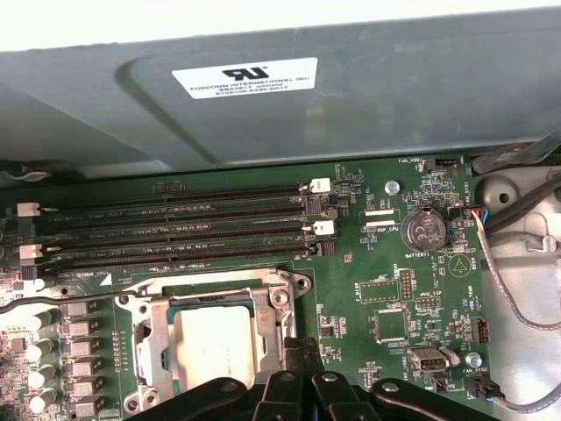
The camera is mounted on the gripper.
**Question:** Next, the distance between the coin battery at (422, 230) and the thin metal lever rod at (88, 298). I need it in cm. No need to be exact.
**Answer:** Around 17 centimetres.

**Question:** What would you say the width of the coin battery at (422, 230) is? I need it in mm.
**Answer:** 23 millimetres wide.

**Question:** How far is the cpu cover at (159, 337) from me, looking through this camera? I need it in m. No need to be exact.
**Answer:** The camera is 0.17 metres from the cpu cover at (159, 337).

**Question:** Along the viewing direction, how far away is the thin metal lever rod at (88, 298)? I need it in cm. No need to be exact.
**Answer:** 17 centimetres.

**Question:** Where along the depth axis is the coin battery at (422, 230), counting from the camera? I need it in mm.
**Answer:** It's 178 millimetres away.

